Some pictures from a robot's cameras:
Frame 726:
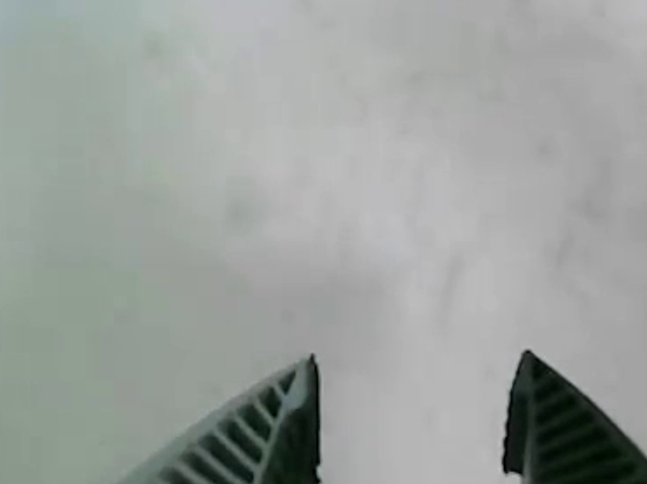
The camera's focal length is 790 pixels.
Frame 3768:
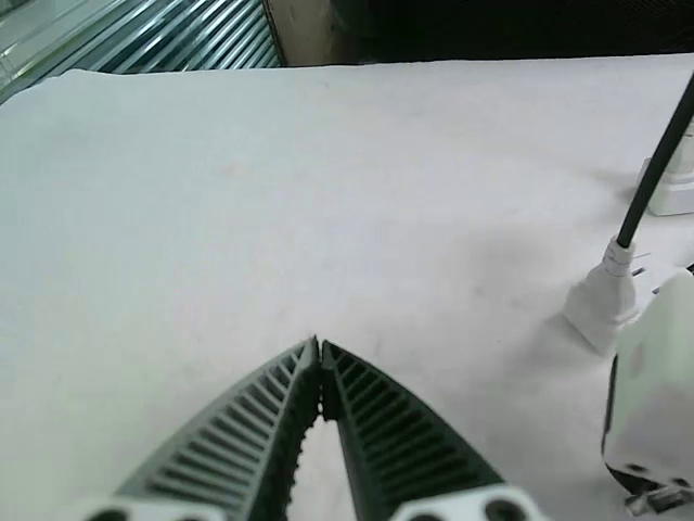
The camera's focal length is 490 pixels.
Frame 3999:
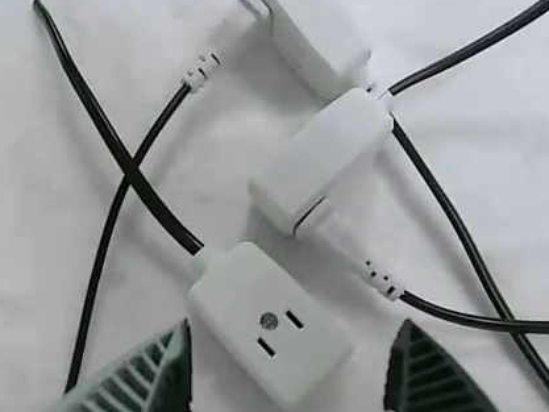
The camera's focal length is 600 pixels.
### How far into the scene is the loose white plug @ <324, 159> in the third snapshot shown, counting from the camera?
Approximately 19.5 centimetres.

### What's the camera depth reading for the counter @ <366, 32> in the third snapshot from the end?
Approximately 16.9 centimetres.

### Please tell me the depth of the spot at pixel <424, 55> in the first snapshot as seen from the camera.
Approximately 16.6 centimetres.

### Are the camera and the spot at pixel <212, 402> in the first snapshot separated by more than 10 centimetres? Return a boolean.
True

